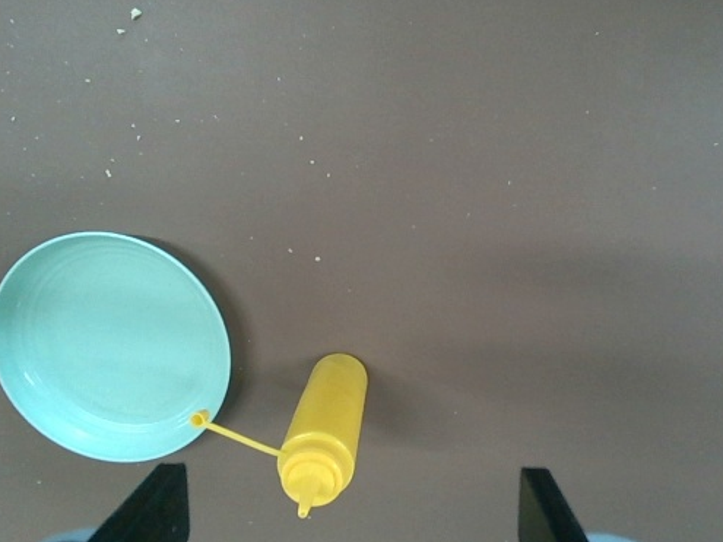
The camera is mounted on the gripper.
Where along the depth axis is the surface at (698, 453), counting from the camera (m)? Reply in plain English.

Measured from the camera, the surface at (698, 453) is 0.471 m away.

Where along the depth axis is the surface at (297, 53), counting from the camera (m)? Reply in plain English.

Measured from the camera, the surface at (297, 53) is 0.429 m away.

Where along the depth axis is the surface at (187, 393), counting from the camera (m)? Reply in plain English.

Measured from the camera, the surface at (187, 393) is 0.493 m away.

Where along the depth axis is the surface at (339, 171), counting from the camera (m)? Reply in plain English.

Measured from the camera, the surface at (339, 171) is 0.445 m away.

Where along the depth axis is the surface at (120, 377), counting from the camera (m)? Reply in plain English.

Measured from the camera, the surface at (120, 377) is 0.498 m away.

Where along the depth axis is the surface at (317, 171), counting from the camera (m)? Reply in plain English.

Measured from the camera, the surface at (317, 171) is 0.447 m away.

